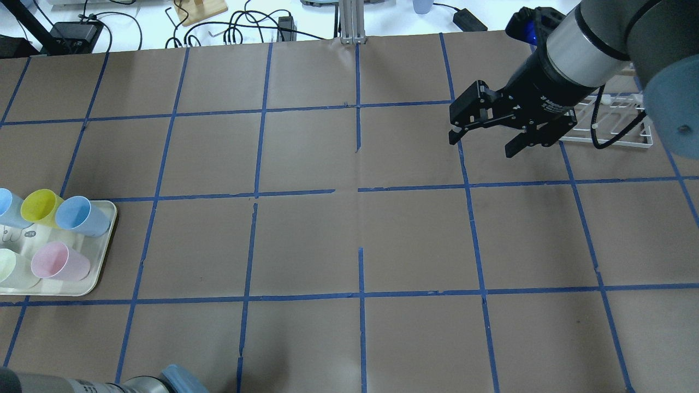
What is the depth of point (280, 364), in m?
0.741
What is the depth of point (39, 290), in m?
0.824
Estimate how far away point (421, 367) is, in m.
0.721
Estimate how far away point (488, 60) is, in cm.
102.1
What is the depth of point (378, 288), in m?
0.789
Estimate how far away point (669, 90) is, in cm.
25.9
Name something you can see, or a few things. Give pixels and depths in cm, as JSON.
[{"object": "black power adapter", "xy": [66, 38], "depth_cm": 122.6}, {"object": "blue cup on bench", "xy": [421, 7], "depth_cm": 119.0}, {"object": "wooden mug stand", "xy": [196, 10], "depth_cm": 125.9}, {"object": "aluminium frame post", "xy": [352, 12], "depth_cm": 97.4}]
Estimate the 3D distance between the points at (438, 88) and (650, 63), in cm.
73.7
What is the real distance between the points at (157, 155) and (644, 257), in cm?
112.6
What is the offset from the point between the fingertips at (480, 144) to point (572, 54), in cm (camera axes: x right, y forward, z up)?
2.5, -18.6, 6.0
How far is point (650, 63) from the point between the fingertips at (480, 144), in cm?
27.4
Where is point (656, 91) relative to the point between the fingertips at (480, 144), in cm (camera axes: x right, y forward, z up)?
3.0, -27.9, -0.1
